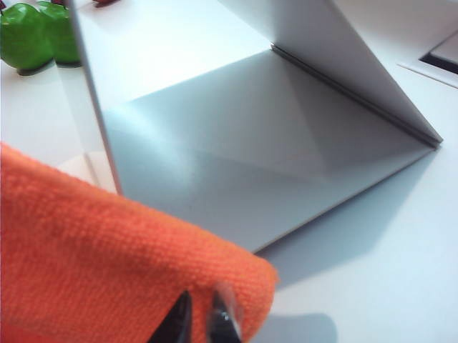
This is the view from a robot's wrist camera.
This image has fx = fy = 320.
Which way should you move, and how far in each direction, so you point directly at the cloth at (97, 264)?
3.1 cm left, 0.7 cm up
